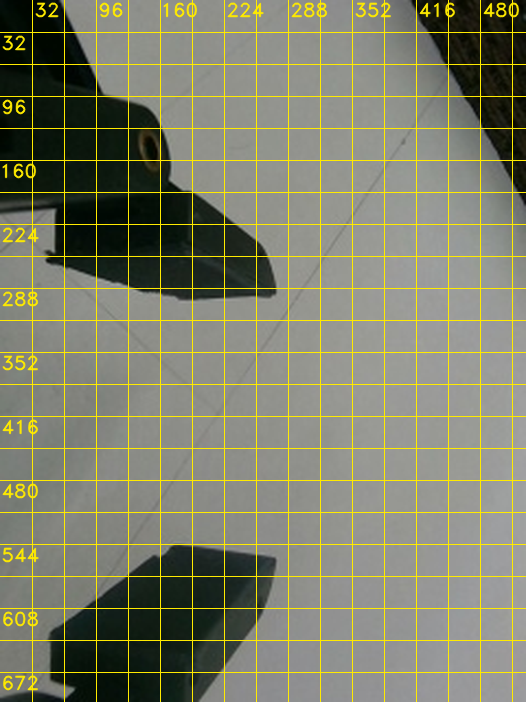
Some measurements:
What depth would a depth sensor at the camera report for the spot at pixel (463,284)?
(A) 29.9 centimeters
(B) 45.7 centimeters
(A)

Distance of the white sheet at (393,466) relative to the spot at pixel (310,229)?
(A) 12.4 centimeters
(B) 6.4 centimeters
(A)

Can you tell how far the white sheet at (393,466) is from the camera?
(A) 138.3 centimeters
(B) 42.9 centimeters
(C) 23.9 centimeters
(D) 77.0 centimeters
(C)

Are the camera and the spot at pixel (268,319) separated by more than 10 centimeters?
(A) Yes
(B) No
(A)

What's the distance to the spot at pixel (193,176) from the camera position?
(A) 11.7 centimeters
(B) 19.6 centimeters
(B)

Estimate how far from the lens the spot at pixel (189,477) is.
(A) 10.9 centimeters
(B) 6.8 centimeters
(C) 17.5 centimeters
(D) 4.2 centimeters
(C)

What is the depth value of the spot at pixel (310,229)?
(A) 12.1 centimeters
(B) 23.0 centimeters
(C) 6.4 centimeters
(B)

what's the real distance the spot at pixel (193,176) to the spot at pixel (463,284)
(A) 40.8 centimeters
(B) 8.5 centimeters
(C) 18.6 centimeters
(C)

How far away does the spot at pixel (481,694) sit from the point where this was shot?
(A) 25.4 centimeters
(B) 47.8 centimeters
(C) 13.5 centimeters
(A)

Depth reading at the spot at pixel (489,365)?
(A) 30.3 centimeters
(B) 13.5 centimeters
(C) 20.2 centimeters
(A)

